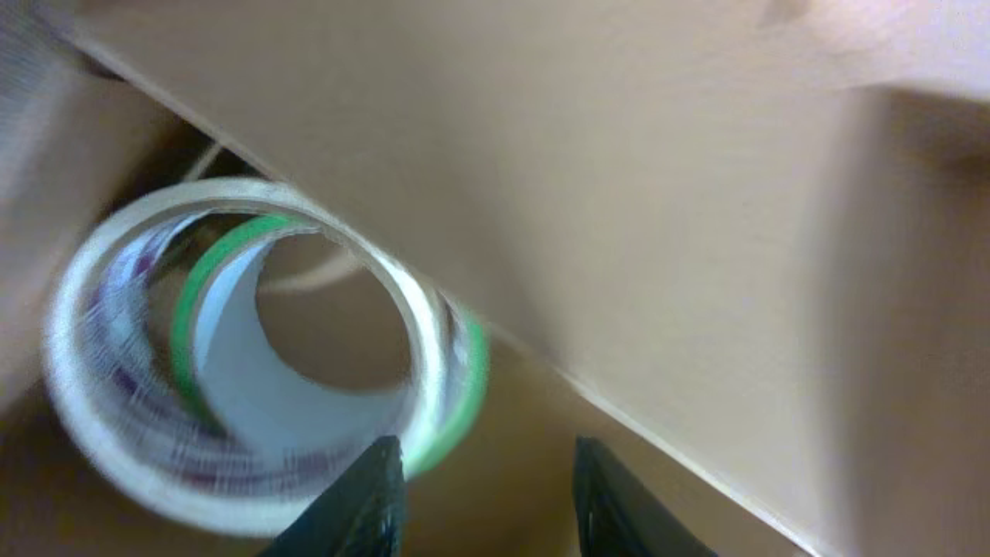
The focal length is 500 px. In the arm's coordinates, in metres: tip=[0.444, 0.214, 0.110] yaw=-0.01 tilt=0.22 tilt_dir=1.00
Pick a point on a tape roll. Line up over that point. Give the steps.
Tape roll: pixel (183, 466)
Going straight down, the gripper lands at: (470, 358)
Error right in the image ≈ -0.082 m
Error up in the image ≈ -0.030 m
Image right, in the arm's axes = (cos(yaw), sin(yaw)) = (cos(-0.01), sin(-0.01)) = (1.000, -0.010)
Image up, in the arm's axes = (-sin(yaw), cos(yaw)) = (0.010, 1.000)
Move = error right · image right + error up · image up = -0.082 · (1.000, -0.010) + (-0.030) · (0.010, 1.000) = (-0.082, -0.029) m
Target = tip + move = (0.444, 0.214) + (-0.082, -0.029) = (0.362, 0.185) m
Length of the move = √((-0.082)² + (-0.029)²) = 0.087 m
Already lined up (within 0.02 m)? 0.087 ≥ 0.02, so no
